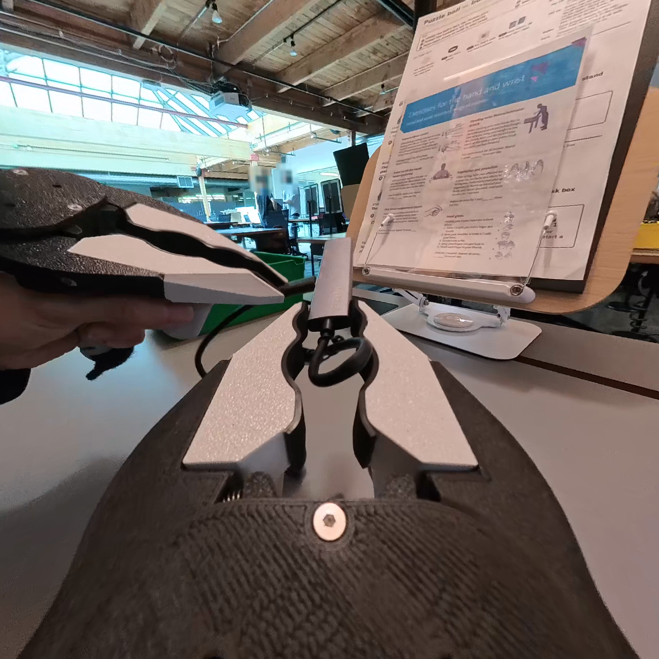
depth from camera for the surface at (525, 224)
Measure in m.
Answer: 0.31 m
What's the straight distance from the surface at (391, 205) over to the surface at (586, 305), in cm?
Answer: 27 cm
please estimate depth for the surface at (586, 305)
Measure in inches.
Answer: 11 in
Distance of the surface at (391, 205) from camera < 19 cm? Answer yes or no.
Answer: no
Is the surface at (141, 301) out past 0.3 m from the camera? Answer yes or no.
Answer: no
